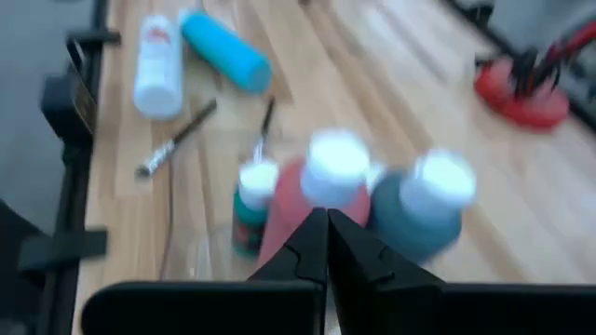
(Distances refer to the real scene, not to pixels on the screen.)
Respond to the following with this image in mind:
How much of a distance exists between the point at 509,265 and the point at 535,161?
0.199 meters

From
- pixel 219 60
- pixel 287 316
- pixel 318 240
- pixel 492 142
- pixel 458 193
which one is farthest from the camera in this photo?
pixel 492 142

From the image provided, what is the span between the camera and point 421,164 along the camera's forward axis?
14.5cm

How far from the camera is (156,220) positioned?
0.885 feet

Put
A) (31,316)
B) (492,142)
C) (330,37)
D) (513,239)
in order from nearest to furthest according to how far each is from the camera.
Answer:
(31,316)
(513,239)
(492,142)
(330,37)

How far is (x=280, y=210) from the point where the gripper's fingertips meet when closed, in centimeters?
4.4

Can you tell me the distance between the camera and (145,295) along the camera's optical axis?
0.115 feet

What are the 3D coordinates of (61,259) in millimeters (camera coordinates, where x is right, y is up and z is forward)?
(-179, -68, 227)

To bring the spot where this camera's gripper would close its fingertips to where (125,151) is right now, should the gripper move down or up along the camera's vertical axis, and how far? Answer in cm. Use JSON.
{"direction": "up", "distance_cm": 3.7}

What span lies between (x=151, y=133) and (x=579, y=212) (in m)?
0.526

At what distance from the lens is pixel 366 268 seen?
0.210 ft

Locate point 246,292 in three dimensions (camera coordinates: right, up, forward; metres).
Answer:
(-0.006, -0.014, 0.035)

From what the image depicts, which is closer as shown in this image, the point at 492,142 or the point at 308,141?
the point at 308,141

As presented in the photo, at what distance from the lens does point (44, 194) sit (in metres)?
1.101

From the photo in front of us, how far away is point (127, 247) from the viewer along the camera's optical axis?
0.821 ft

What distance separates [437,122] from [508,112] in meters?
0.133

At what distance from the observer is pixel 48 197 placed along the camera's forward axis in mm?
1099

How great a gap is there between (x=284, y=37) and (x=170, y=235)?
37.5 centimetres

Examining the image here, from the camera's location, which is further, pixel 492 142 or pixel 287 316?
pixel 492 142

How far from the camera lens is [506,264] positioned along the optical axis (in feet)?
1.021

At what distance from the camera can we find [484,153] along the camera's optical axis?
0.417 metres

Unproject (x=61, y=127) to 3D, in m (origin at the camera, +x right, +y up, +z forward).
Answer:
(-0.218, 0.038, 0.277)

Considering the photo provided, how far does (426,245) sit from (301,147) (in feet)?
0.756

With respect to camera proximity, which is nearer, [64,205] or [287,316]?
[287,316]

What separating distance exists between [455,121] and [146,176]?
420 millimetres

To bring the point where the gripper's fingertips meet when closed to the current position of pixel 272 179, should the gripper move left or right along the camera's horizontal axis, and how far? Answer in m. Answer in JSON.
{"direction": "left", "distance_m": 0.027}

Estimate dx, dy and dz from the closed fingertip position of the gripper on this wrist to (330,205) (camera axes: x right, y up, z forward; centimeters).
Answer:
(0.4, 0.2, 3.0)
